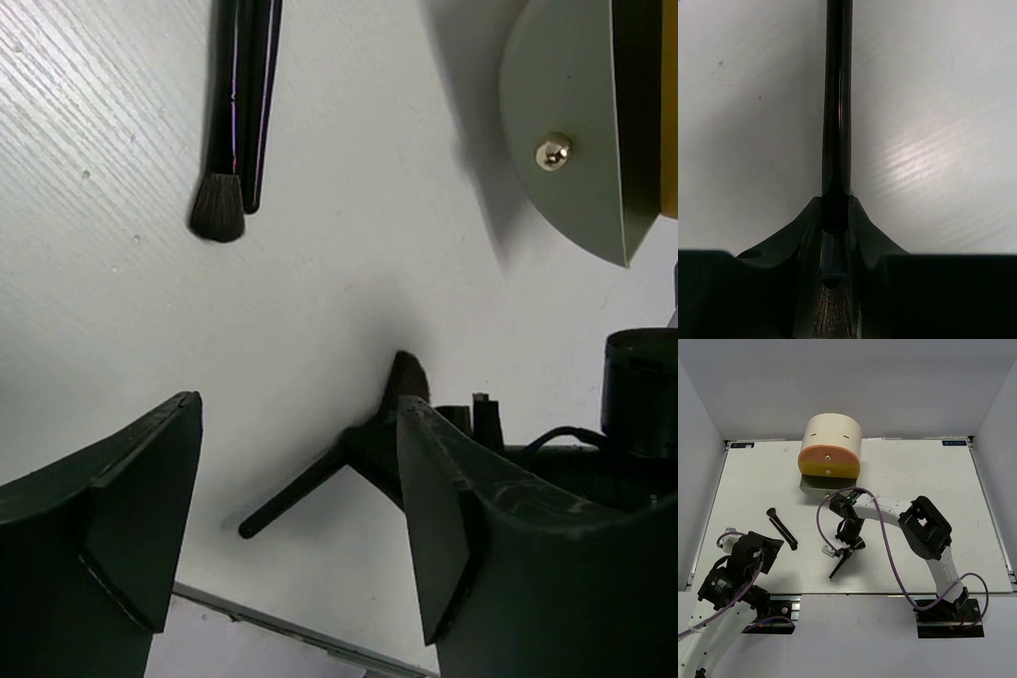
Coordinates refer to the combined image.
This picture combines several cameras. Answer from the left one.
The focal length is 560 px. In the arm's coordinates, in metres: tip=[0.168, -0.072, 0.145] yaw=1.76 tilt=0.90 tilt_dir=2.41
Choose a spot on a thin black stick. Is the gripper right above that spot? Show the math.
Thin black stick: at (264, 71)
Going straight down, the gripper lands at: (86, 298)
Gap right in the image ~ 0.091 m
Gap up in the image ~ 0.092 m
Image right, in the arm's axes = (cos(yaw), sin(yaw)) = (cos(1.76), sin(1.76)) = (-0.188, 0.982)
Image up, in the arm's axes = (-sin(yaw), cos(yaw)) = (-0.982, -0.188)
Move = gap right * image right + gap up * image up = 0.091 * (-0.188, 0.982) + 0.092 * (-0.982, -0.188) = (-0.107, 0.072) m
New position = tip + move = (0.168, -0.072) + (-0.107, 0.072) = (0.061, 0.000) m
Length of the move = sqrt((-0.107)**2 + 0.072**2) = 0.129 m
Lined up (within 0.02 m)? 0.129 >= 0.02, so no
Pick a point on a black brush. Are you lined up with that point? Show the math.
Black brush: at (222, 156)
Going straight down, the gripper lands at: (86, 298)
Gap right in the image ~ 0.070 m
Gap up in the image ~ 0.056 m
Image right, in the arm's axes = (cos(yaw), sin(yaw)) = (cos(1.76), sin(1.76)) = (-0.188, 0.982)
Image up, in the arm's axes = (-sin(yaw), cos(yaw)) = (-0.982, -0.188)
Move = gap right * image right + gap up * image up = 0.070 * (-0.188, 0.982) + 0.056 * (-0.982, -0.188) = (-0.068, 0.058) m
New position = tip + move = (0.168, -0.072) + (-0.068, 0.058) = (0.100, -0.014) m
Length of the move = sqrt((-0.068)**2 + 0.058**2) = 0.089 m
Lined up (within 0.02 m)? 0.089 >= 0.02, so no
